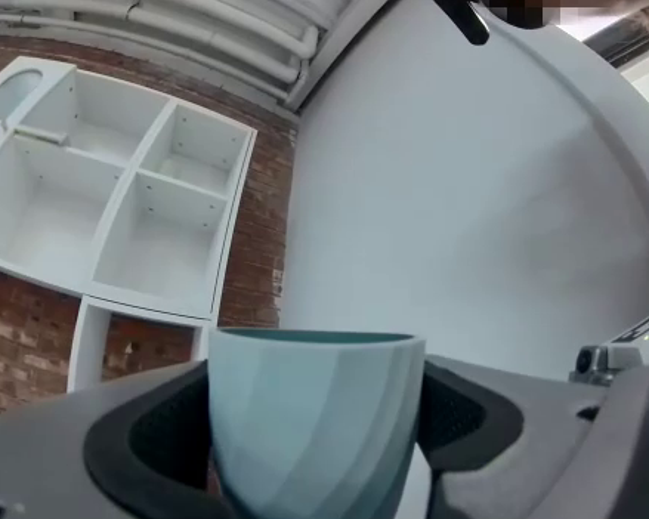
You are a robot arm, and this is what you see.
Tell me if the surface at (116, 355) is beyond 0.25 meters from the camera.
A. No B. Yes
B
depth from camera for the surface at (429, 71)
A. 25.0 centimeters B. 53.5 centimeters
B
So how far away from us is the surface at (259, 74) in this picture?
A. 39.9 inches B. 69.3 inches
A
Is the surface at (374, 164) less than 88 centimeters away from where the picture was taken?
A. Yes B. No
A
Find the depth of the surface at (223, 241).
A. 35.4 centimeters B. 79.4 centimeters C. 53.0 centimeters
C
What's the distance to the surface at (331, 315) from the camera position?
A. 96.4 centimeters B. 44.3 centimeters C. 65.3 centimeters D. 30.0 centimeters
C
